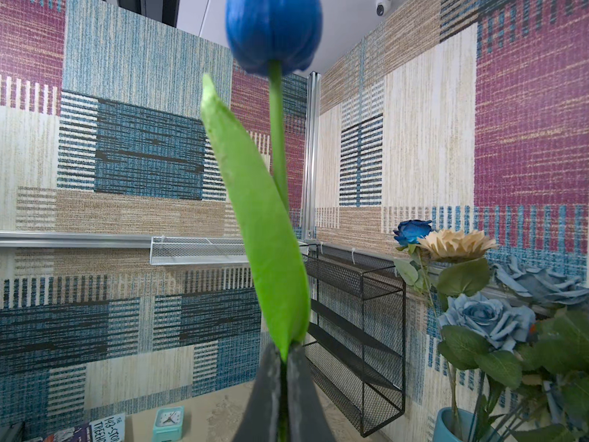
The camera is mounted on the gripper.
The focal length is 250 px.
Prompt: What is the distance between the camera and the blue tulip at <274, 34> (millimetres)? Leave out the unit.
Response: 84

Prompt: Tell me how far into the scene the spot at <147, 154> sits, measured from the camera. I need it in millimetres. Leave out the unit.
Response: 638

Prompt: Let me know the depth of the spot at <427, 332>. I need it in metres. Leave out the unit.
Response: 0.541

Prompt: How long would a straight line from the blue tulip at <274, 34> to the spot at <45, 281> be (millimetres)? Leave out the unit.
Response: 760

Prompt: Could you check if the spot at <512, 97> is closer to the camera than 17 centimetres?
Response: No

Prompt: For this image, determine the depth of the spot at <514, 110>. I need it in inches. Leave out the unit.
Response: 16.0

